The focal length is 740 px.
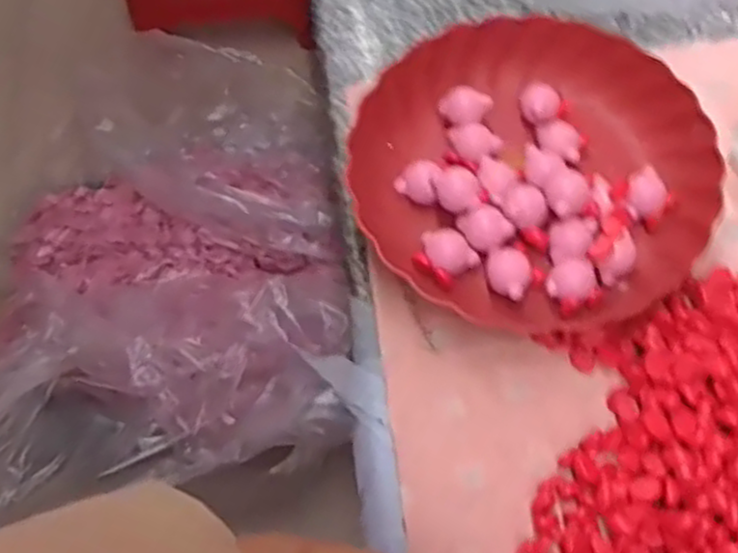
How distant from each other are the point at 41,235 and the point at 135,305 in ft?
0.795

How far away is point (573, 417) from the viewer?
0.453 metres

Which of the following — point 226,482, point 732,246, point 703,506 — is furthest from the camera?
point 226,482

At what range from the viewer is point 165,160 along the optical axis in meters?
1.204

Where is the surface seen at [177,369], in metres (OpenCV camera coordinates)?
(-0.243, 0.118, 1.004)

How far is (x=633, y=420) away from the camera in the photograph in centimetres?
43.3

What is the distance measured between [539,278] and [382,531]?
0.180 metres

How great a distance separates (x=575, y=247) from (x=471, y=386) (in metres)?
0.112

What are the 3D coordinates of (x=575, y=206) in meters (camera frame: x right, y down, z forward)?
(0.134, -0.046, 0.464)

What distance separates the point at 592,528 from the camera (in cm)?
41.4

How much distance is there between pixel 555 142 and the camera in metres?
0.503

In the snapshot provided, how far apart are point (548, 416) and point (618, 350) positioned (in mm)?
60

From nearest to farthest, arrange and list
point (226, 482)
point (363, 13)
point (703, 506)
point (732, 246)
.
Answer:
point (703, 506) < point (732, 246) < point (363, 13) < point (226, 482)

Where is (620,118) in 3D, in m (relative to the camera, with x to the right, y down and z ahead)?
(0.184, -0.116, 0.514)

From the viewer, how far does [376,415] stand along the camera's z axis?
0.462m

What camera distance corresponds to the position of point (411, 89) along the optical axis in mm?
529

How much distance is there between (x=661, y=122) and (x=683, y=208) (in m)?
0.064

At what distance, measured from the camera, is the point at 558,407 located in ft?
1.490

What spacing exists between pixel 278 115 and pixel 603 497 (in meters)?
0.919

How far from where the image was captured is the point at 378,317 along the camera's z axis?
0.484m

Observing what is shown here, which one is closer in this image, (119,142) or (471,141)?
(471,141)

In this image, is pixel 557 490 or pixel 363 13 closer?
pixel 557 490

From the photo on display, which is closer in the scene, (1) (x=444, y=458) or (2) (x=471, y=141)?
(1) (x=444, y=458)
